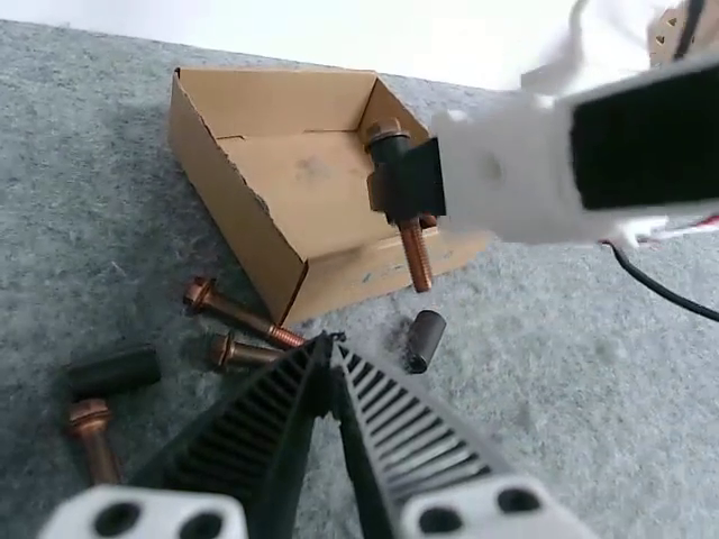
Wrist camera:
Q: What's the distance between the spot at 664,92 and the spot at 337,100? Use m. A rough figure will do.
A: Approximately 0.29 m.
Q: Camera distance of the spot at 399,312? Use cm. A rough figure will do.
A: 30 cm or so.
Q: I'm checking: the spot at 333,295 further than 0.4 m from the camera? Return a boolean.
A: False
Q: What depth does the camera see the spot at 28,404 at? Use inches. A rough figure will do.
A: It's about 8 in away.
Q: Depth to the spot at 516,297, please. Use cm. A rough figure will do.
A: Roughly 34 cm from the viewpoint.
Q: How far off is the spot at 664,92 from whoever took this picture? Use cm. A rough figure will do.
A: Somewhere near 10 cm.
